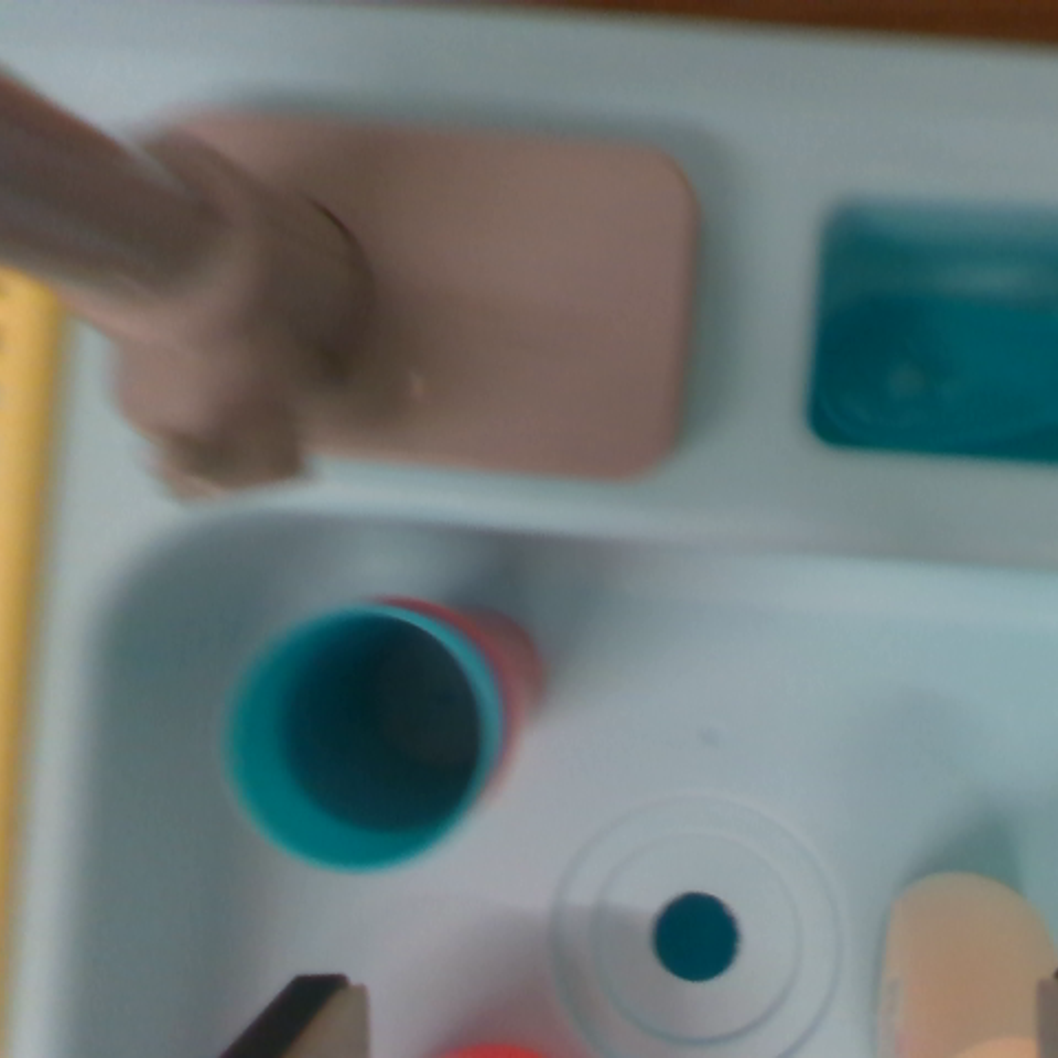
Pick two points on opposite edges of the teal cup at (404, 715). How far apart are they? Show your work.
Physical span ≈ 4.2 cm
Endpoints: (239, 799), (495, 670)
Span in the image = √((495 − 239)² + (799 − 670)²) = 287 px
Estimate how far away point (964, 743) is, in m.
0.271
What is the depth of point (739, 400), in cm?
20.7
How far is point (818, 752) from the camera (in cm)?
27.2
